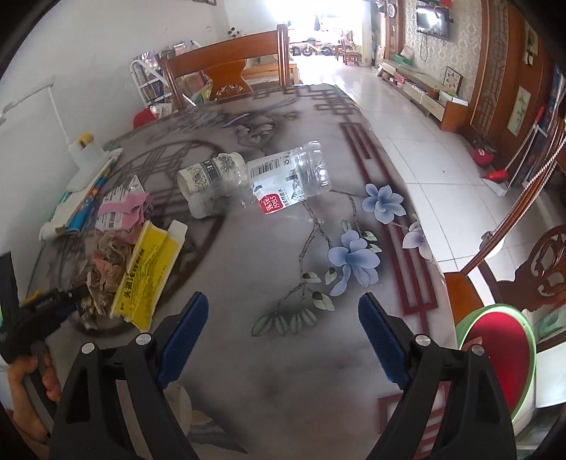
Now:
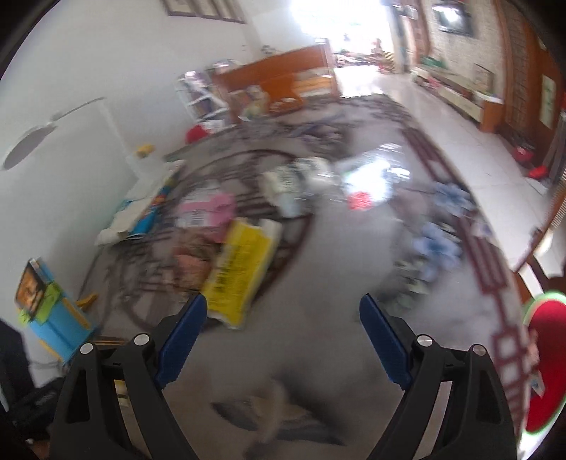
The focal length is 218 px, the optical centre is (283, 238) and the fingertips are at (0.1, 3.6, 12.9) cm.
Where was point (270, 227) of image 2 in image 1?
[176, 230]
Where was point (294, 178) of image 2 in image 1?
[206, 176]
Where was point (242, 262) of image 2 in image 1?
[147, 267]
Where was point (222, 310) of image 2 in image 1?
[129, 315]
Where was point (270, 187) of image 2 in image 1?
[185, 185]
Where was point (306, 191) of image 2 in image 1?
[216, 191]
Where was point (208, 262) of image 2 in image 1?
[121, 265]
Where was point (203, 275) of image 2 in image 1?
[116, 279]
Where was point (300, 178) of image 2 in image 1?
[212, 177]
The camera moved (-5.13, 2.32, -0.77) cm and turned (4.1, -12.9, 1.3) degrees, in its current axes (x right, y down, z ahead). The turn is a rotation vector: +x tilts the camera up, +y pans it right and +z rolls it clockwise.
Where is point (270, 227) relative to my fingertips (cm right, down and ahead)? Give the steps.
Same point in image 1: (176, 230)
Lens distortion: too large to triangulate
Estimated depth ≈ 26.3 cm
Right of the camera = (x − centre x) × depth ÷ focal length = (270 − 283) × 26.3 ÷ 218 = -1.6 cm
Down from the camera = (y − centre y) × depth ÷ focal length = (227 − 238) × 26.3 ÷ 218 = -1.3 cm
Offset = (right, down, depth) − fingertips = (-1.6, -1.3, 26.3) − (0.1, 3.6, 12.9) = (-1.7, -4.9, 13.4) cm
Between the fingers? no
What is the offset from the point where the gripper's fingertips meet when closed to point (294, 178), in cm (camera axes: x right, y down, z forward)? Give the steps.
Same point in image 1: (206, 176)
Lens distortion: too large to triangulate
Estimated depth ≈ 28.2 cm
Right of the camera ≈ 1.4 cm
Down from the camera ≈ -8.0 cm
Offset = (right, down, depth) − fingertips = (1.4, -8.0, 28.2) − (0.1, 3.6, 12.9) = (1.3, -11.6, 15.3) cm
Between the fingers? no
